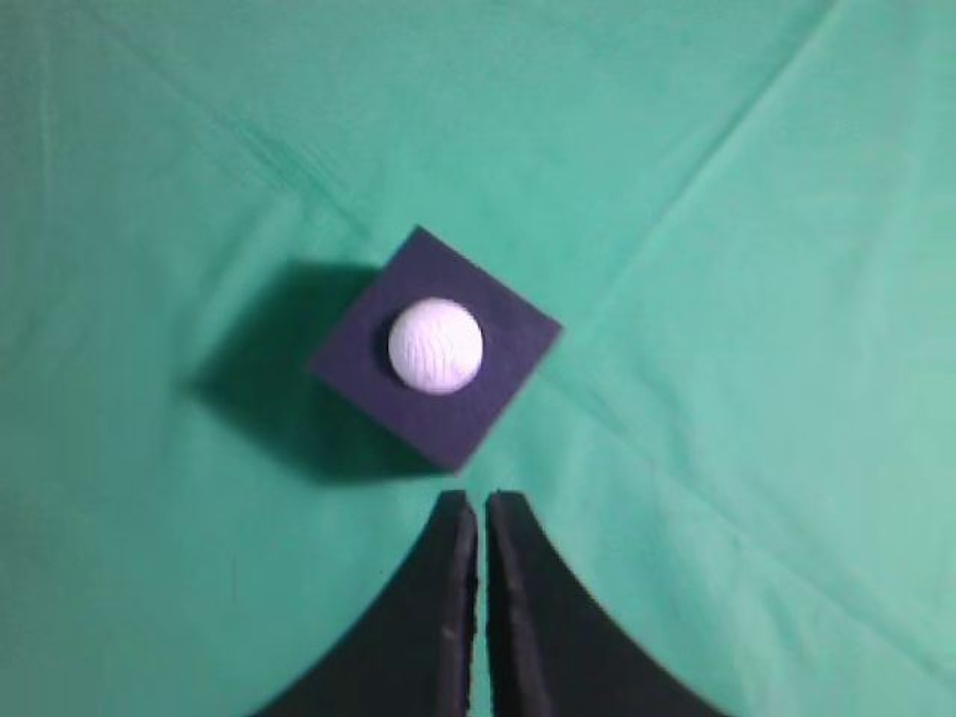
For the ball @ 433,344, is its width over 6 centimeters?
no
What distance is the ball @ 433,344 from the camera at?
about 30.7 centimeters
